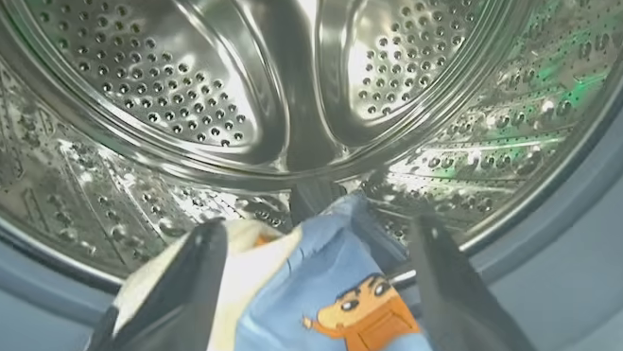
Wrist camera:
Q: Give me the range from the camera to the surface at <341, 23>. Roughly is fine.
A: 392 millimetres
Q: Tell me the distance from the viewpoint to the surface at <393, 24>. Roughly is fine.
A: 397 millimetres
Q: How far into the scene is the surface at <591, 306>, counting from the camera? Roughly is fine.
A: 168 millimetres
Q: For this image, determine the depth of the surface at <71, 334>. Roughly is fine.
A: 202 millimetres
